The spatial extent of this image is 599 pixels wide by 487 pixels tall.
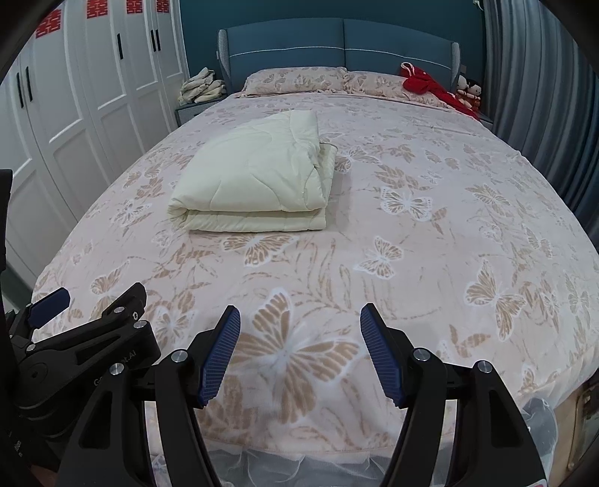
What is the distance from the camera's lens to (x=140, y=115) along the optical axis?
1145 mm

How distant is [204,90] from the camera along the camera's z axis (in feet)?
4.717

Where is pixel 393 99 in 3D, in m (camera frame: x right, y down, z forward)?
(0.568, -0.940, 1.120)

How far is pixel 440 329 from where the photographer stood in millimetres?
234

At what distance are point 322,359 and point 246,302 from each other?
0.381ft

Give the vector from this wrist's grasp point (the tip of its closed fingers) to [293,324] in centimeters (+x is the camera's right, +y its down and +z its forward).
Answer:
(-1.0, 4.6, 12.7)

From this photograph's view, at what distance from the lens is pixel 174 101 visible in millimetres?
1471

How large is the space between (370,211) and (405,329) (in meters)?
0.218

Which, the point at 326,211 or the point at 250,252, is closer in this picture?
the point at 250,252

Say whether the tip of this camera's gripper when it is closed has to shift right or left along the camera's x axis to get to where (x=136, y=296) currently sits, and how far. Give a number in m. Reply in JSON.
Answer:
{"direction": "left", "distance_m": 0.110}

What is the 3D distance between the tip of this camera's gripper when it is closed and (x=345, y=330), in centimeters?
13.8

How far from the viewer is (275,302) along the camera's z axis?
27.7cm

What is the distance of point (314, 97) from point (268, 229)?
110.7 centimetres

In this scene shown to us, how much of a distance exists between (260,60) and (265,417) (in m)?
1.963

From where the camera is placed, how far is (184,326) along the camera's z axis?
10.01 inches

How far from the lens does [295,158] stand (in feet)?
1.045

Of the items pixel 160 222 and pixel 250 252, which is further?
pixel 160 222

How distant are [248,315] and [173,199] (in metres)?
0.210

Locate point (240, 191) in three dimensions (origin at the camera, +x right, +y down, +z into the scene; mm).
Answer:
(-84, -84, 311)

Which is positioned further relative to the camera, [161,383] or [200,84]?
[200,84]

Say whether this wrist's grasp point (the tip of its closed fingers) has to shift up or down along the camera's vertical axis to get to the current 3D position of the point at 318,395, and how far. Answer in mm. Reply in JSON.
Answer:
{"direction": "down", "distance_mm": 107}

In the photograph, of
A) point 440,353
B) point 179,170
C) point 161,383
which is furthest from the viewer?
point 179,170

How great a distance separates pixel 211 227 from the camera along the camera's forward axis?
1.151ft

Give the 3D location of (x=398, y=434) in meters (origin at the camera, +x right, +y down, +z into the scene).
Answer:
(0.100, 0.187, 0.167)

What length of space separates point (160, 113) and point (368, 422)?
6.847 ft

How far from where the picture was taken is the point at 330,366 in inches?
8.68

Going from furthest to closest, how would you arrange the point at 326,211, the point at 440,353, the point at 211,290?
1. the point at 326,211
2. the point at 211,290
3. the point at 440,353
